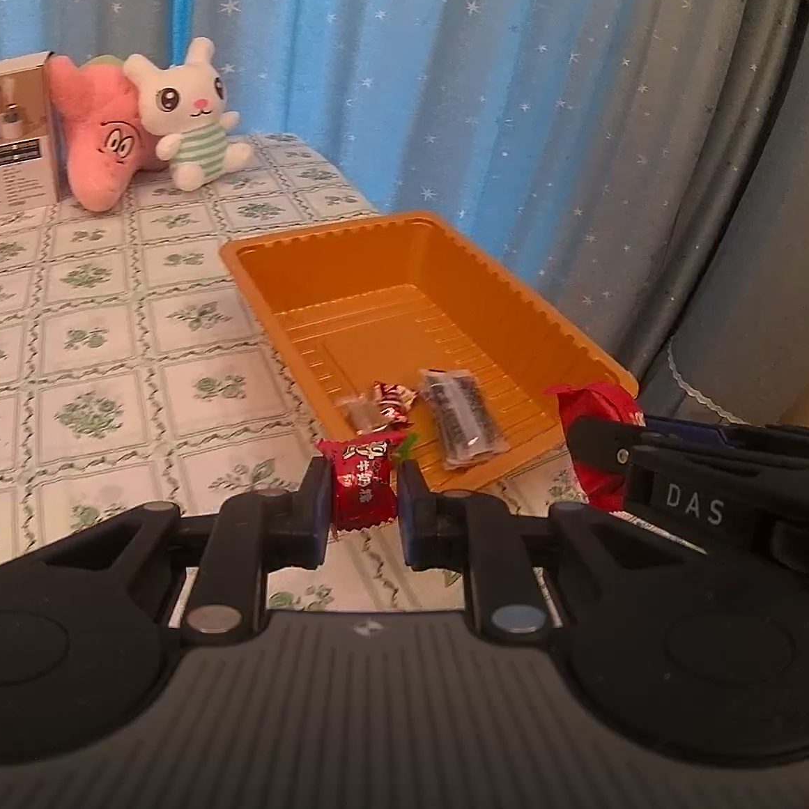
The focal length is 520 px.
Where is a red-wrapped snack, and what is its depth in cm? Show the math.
Position in the image: (363, 461)
Endpoints: (360, 437), (372, 525)
Size in pixels = sqrt((372 - 360)^2 + (525 - 437)^2) = 89 px
Actual size ≈ 2.6 cm
Distance = focal length * actual size / size in pixels = 520 * 2.6 / 89 = 15.2 cm
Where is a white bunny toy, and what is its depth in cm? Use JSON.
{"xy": [180, 102], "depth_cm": 53.8}
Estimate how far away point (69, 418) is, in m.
0.326
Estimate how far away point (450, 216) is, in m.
1.000
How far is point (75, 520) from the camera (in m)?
0.270
